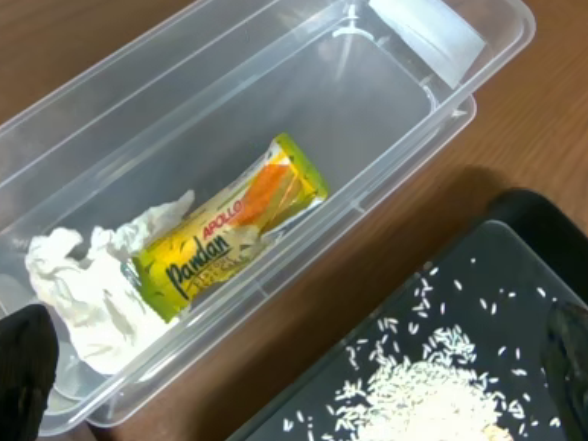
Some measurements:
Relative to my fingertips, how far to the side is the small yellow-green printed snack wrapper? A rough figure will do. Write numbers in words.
Left: five centimetres.
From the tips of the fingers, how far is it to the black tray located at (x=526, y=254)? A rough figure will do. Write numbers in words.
Twenty-eight centimetres.
